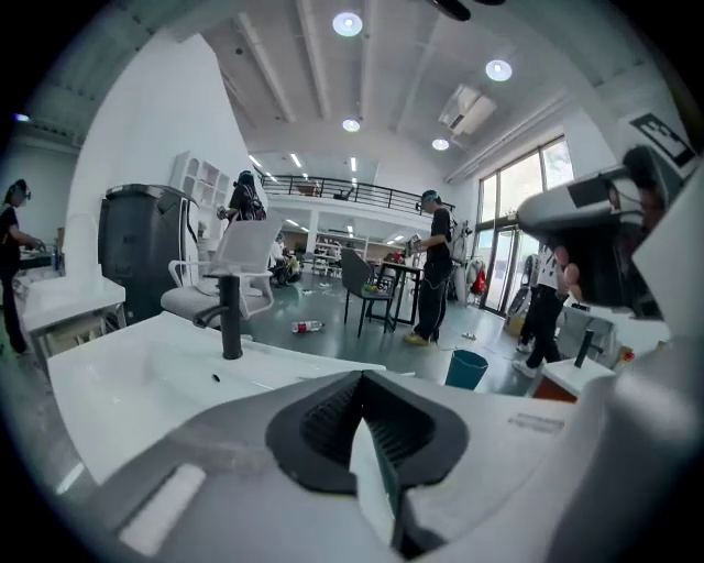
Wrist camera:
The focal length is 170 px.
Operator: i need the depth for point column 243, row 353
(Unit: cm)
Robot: That's 32 centimeters.
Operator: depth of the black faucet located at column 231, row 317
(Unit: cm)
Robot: That's 28 centimeters.
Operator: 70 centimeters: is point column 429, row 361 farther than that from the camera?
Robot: Yes.
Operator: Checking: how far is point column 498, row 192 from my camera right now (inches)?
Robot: Roughly 140 inches.
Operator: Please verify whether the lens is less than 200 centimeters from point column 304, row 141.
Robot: No.
